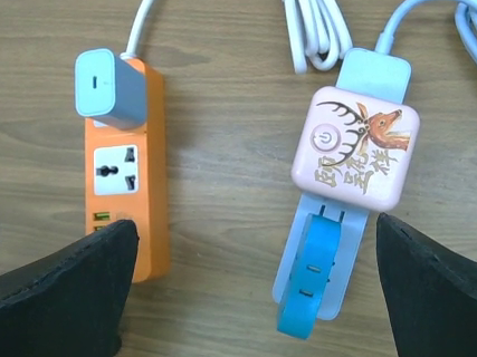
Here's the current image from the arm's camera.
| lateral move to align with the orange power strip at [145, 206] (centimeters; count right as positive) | -7.9 |
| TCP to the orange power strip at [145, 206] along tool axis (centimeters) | 9.4 |
